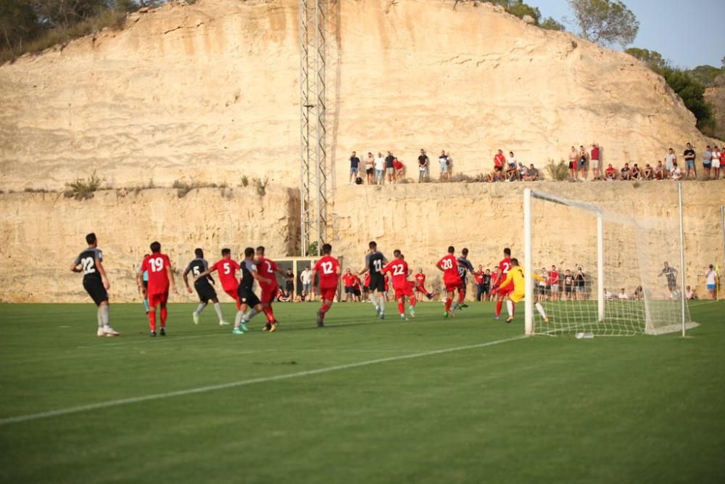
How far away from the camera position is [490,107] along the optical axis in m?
57.7

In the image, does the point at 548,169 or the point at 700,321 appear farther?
the point at 548,169

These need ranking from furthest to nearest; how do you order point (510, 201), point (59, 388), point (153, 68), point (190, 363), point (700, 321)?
point (153, 68)
point (510, 201)
point (700, 321)
point (190, 363)
point (59, 388)

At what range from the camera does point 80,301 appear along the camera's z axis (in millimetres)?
54938

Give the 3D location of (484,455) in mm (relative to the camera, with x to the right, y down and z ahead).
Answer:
(869, 1516, 7277)

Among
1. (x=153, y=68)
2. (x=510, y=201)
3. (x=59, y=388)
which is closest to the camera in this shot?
(x=59, y=388)

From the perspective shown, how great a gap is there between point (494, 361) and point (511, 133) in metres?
43.6

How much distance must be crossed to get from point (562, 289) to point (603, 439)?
3809cm

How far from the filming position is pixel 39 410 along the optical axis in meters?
9.62

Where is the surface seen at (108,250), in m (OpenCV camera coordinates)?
(-13.85, 0.47, 55.78)

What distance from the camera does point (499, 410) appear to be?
30.8 feet

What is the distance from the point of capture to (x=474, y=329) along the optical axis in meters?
22.5

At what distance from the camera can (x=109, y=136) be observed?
202 ft

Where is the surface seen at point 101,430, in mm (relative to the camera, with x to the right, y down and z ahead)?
(-2141, 1544, 8383)

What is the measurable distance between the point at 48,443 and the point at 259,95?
53.7 meters

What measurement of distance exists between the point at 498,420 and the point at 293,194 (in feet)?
154

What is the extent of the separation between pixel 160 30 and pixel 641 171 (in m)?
30.7

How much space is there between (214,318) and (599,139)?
3234 cm

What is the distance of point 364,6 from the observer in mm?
61406

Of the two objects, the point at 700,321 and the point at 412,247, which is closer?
the point at 700,321

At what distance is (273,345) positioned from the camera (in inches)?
714

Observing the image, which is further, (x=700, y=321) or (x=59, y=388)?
(x=700, y=321)

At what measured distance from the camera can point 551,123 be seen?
56.7 metres
